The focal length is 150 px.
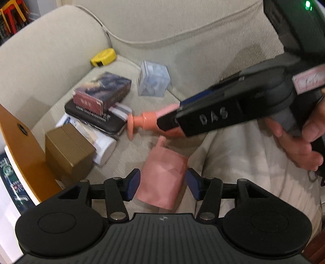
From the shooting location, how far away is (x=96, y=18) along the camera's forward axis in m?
0.282

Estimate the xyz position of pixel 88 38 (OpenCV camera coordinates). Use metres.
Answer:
(-0.181, -0.239, 0.281)

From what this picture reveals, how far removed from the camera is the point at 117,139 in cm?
23.7

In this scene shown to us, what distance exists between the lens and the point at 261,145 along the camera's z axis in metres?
0.136

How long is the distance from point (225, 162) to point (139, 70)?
263mm

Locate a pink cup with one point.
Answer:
(162, 178)

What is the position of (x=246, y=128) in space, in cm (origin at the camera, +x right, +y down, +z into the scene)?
(9.6, -0.7, 15.2)

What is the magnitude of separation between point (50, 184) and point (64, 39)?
323mm

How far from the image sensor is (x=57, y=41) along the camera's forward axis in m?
0.235

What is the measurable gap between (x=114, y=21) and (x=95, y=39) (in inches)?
2.59

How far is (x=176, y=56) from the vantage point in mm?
253

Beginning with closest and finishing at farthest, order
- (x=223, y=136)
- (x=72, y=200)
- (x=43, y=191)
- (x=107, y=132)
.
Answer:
(x=72, y=200)
(x=43, y=191)
(x=223, y=136)
(x=107, y=132)

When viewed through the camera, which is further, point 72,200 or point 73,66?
point 73,66

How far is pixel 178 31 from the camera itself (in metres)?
0.218

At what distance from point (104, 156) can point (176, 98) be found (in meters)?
0.185

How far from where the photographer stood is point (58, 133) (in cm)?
15.8

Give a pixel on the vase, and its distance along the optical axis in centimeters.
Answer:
[142,120], 22.0 centimeters

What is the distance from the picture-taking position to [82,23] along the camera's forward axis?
0.264m

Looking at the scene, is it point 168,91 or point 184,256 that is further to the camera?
point 168,91
